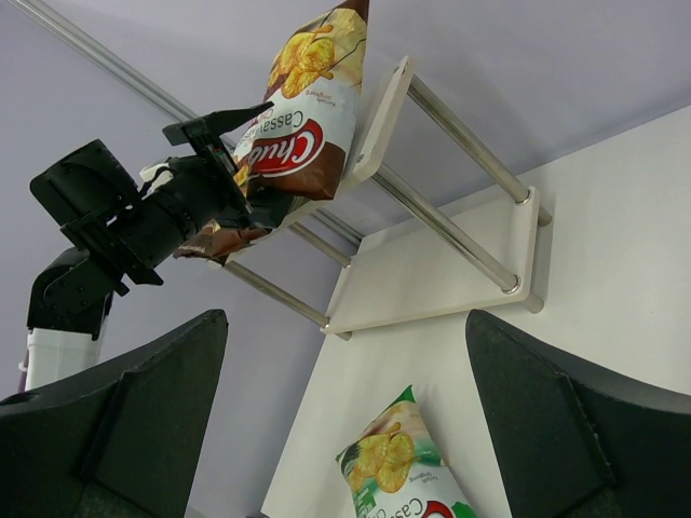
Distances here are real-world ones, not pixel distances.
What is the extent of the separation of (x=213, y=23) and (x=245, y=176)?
1.148 ft

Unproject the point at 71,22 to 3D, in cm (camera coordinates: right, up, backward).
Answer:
(-55.8, 48.6, -84.0)

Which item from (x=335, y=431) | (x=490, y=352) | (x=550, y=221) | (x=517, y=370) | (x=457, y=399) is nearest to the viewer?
(x=517, y=370)

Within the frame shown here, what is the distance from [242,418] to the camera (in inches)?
36.74

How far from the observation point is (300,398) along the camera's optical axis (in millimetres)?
1024

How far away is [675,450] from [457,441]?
594 millimetres

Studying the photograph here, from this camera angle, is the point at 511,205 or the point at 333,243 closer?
the point at 511,205

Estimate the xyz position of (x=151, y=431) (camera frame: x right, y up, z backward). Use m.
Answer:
(-0.044, -0.037, -0.093)

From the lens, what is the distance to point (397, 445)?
22.54 inches

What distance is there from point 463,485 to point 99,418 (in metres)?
0.577

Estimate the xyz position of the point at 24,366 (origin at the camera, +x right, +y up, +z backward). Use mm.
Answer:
(-302, -95, -387)

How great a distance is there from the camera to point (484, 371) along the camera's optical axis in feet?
0.428

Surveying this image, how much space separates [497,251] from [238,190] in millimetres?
401

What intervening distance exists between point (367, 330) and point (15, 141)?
77.4 cm

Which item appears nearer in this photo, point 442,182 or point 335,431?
point 335,431

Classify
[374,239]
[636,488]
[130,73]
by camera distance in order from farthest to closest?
[374,239] > [130,73] > [636,488]

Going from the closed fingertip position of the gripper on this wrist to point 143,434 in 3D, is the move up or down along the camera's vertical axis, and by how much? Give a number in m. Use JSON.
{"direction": "down", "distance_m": 0.017}

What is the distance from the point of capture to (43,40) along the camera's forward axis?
835mm

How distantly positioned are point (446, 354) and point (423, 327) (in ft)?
0.296

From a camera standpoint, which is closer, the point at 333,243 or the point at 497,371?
the point at 497,371

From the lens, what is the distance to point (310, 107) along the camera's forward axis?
46.8 centimetres

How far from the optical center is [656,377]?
44.3 cm

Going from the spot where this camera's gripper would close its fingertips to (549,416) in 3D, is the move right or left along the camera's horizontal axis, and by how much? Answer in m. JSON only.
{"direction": "right", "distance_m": 0.044}

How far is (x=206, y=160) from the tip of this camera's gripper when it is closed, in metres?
0.323

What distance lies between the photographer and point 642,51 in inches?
22.22

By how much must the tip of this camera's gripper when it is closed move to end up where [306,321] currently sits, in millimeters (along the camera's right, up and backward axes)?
(-109, -126, -922)

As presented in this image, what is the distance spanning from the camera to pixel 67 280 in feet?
1.198
